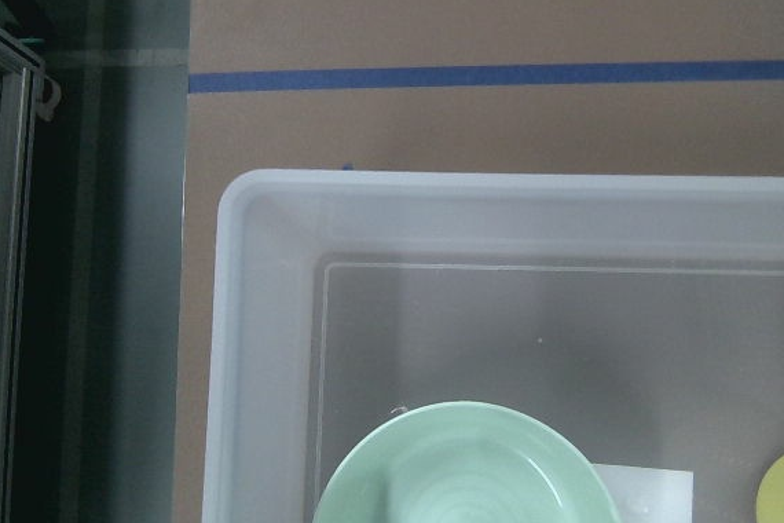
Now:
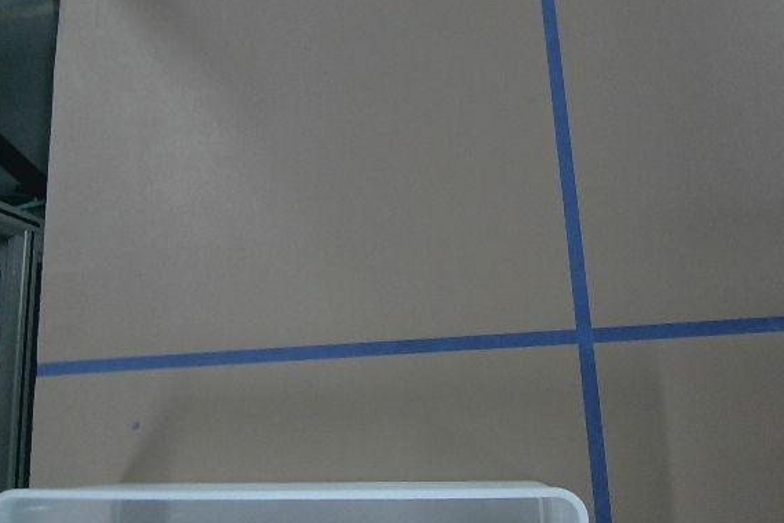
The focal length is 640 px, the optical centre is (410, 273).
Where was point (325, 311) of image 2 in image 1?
[653, 54]
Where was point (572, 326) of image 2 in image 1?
out of view
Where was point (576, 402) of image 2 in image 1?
out of view
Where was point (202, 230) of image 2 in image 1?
out of view
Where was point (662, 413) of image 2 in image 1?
out of view
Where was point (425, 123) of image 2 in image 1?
out of view
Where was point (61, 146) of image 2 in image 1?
out of view
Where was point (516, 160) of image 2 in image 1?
out of view
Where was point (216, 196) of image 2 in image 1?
out of view
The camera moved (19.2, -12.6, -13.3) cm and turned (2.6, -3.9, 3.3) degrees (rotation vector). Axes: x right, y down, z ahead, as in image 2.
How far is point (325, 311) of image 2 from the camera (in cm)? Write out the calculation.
Match in image 1: (653, 54)
Lens distortion: small
Without the rotation = (653, 54) rotated by (-2.6, 3.9, -3.3) degrees = (688, 65)
Parallax in x = 688 - 325 = 363 px
Pixels from centre = 688 - 410 = 278 px
Depth = (focal length * move right - pixels from centre * move ahead) / parallax = (640 * 19.2 - 278 * (-13.3)) / 363 = (12288 - (-3697.4)) / 363 = 15985.4 / 363 = 44.0 cm
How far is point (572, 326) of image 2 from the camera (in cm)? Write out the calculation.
Match in image 1: out of view, so can't triangulate
Depth ≈ 41.8 cm
